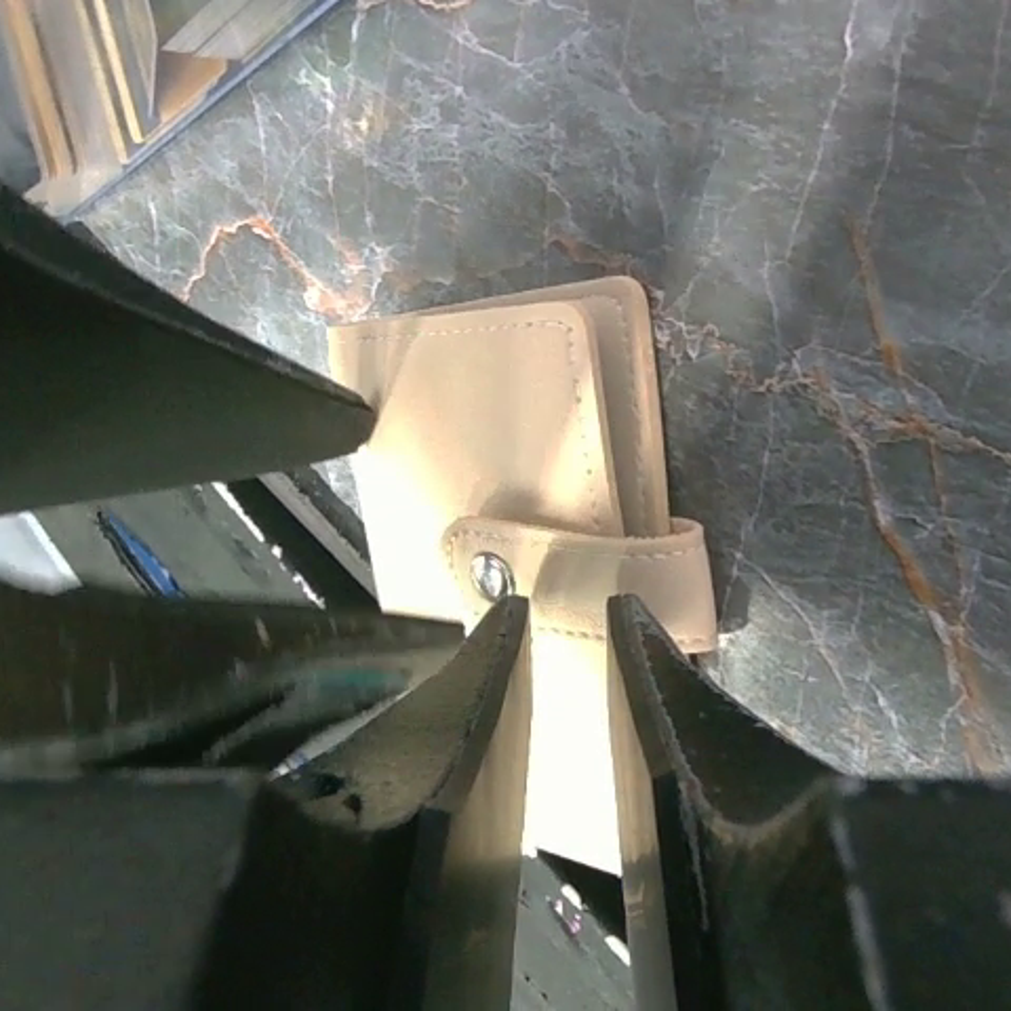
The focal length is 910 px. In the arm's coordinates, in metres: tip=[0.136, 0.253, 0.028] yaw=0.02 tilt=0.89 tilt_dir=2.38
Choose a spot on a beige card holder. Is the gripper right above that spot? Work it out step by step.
Beige card holder: at (510, 464)
Spot straight below the gripper: (569, 613)
Error right in the image: about -0.020 m
Error up in the image: about 0.020 m
Image right, in the arm's axes = (cos(yaw), sin(yaw)) = (cos(0.02), sin(0.02)) = (1.000, 0.020)
Image up, in the arm's axes = (-sin(yaw), cos(yaw)) = (-0.020, 1.000)
Move = error right * image right + error up * image up = -0.020 * (1.000, 0.020) + 0.020 * (-0.020, 1.000) = (-0.020, 0.020) m
Target = tip + move = (0.136, 0.253) + (-0.020, 0.020) = (0.116, 0.273) m
Distance to move = sqrt((-0.020)^2 + 0.020^2) = 0.028 m
Lined up (within 0.02 m)? 0.028 >= 0.02, so no
